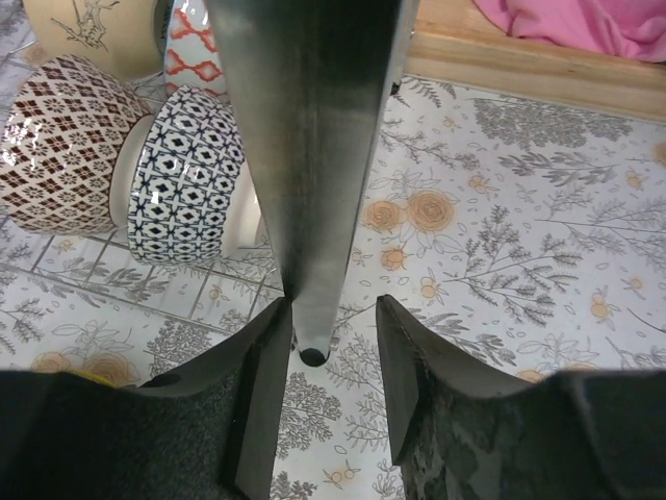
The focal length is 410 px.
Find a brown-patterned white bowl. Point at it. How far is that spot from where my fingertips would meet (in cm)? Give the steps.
Where the fingertips would meet: at (334, 305), depth ≈ 14.9 cm
Brown-patterned white bowl: at (75, 115), depth ≈ 21.4 cm
Ahead = object depth - fingertip depth = 21.4 - 14.9 = 6.5 cm
Right of the fingertips ≈ -13.8 cm
Down from the fingertips ≈ -9.3 cm
Straight-line distance = sqrt(ahead^2 + right^2 + down^2) = sqrt(6.5^2 + (-13.8)^2 + (-9.3)^2) = 17.9 cm
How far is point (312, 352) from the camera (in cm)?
27.4
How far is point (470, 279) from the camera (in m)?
0.329
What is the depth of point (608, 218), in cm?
35.1
